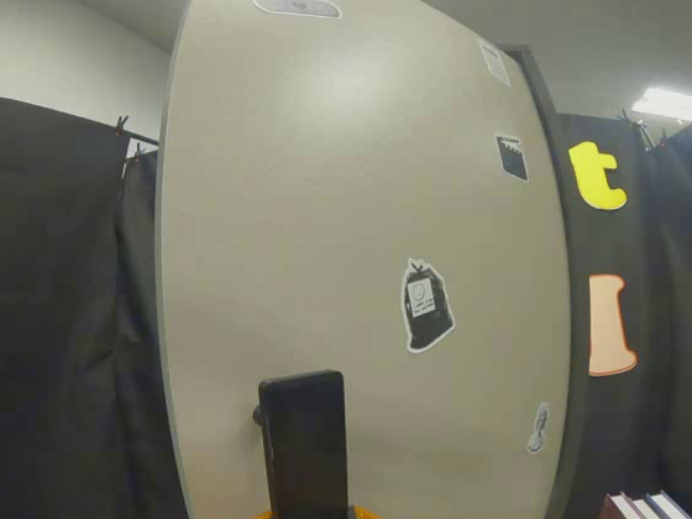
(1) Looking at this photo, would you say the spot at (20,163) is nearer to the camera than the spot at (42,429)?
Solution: No
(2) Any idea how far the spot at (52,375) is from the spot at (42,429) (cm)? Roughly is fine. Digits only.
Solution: 17
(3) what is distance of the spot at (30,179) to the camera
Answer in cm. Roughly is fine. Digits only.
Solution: 91
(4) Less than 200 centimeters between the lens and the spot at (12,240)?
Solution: Yes
